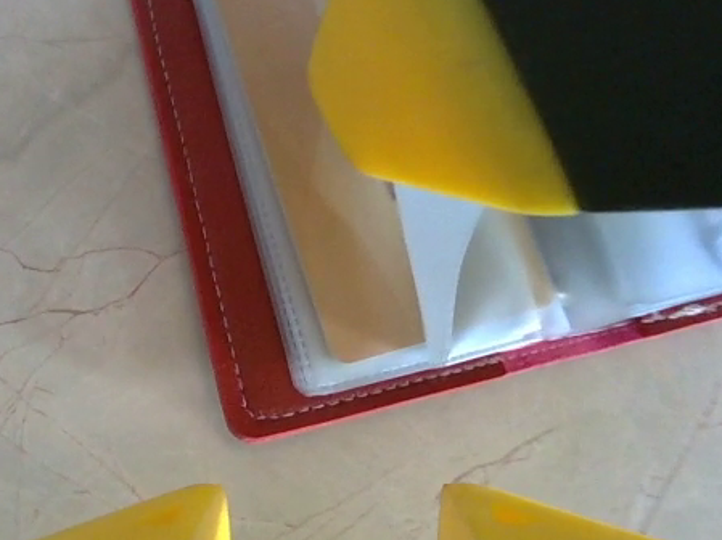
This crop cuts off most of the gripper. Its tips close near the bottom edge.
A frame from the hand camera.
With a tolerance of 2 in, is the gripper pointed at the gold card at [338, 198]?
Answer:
Yes.
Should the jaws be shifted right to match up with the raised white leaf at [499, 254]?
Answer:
Yes.
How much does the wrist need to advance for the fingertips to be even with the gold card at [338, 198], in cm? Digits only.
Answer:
5.4
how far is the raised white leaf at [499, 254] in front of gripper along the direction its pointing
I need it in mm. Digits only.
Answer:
55
